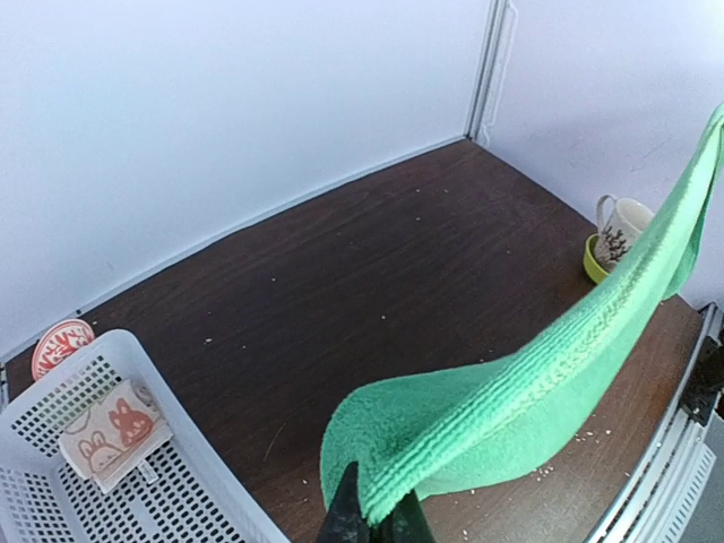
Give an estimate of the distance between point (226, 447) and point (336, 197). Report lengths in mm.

Estimated: 475 millimeters.

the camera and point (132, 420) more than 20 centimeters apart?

Yes.

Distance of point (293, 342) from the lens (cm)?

The camera is 50.5 centimeters from point (293, 342).

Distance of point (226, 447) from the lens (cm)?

Roughly 40.8 centimeters.

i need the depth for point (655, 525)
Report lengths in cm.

Estimated at 33.7 centimeters.

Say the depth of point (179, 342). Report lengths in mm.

I'd estimate 491 millimeters.

